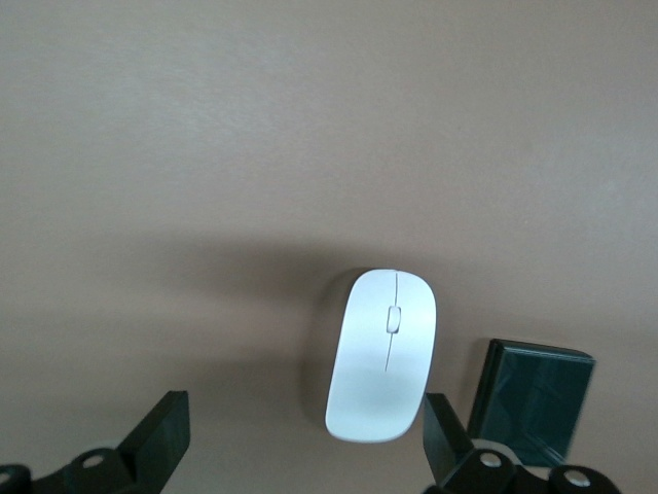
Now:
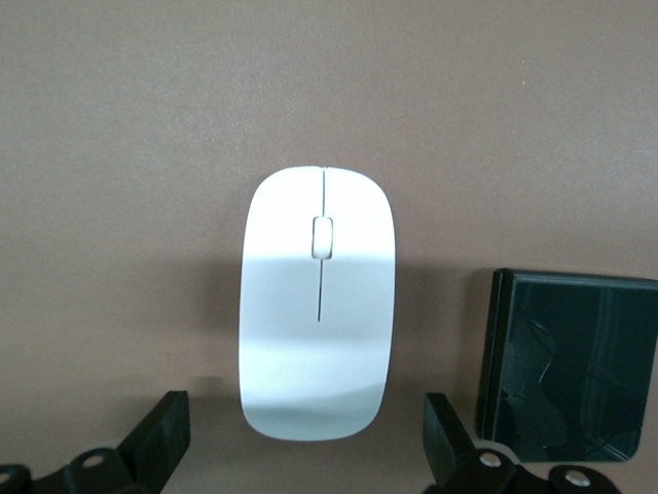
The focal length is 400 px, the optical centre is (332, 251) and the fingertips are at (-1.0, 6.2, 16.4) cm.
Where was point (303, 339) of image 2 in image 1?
[373, 382]
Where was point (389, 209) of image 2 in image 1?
[434, 304]
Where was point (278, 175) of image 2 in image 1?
[369, 277]
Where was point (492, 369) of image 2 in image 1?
[482, 403]
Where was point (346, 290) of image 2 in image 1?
[405, 354]
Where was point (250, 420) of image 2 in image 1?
[329, 427]
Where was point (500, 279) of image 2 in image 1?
[494, 347]
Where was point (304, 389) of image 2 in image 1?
[367, 411]
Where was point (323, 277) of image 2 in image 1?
[391, 345]
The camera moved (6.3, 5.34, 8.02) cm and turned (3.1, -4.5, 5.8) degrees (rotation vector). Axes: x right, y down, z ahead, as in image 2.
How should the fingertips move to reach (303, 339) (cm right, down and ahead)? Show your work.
Match in image 1: (373, 382)
Lens distortion: small
Corrected for the turn = (373, 382) rotated by (-3.1, 4.5, -5.8) degrees = (421, 402)
Parallax in x = 421 - 303 = 118 px
Pixels from centre = 421 - 332 = 89 px
Depth = (focal length * move right - pixels from centre * move ahead) / parallax = (400 * 6.3 - 89 * 8.02) / 118 = (2520 - 713.78) / 118 = 1806.22 / 118 = 15.3 cm
Right of the camera = (x - centre x) * depth / focal length = (303 - 332) * 15.3 / 400 = -1.1 cm
Down from the camera = (y - centre y) * depth / focal length = (339 - 251) * 15.3 / 400 = 3.4 cm
Offset = (right, down, depth) - fingertips = (-1.1, 3.4, 15.3) - (-1.0, 6.2, 16.4) = (-0.1, -2.8, -1.1) cm
Between the fingers? no
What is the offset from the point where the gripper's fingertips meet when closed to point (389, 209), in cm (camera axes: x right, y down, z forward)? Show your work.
Match in image 1: (434, 304)
Lens distortion: small
Corrected for the turn = (434, 304) rotated by (-3.1, 4.5, -5.8) degrees = (475, 315)
Parallax in y = 315 - 209 = 106 px
Pixels from centre = 315 - 251 = 64 px
Depth = (focal length * move down - pixels from centre * move ahead) / parallax = (400 * 5.34 - 64 * 8.02) / 106 = (2136 - 513.28) / 106 = 1622.72 / 106 = 15.3 cm
Right of the camera = (x - centre x) * depth / focal length = (389 - 332) * 15.3 / 400 = 2.2 cm
Down from the camera = (y - centre y) * depth / focal length = (209 - 251) * 15.3 / 400 = -1.6 cm
Offset = (right, down, depth) - fingertips = (2.2, -1.6, 15.3) - (-1.0, 6.2, 16.4) = (3.2, -7.8, -1.1) cm
Between the fingers? no
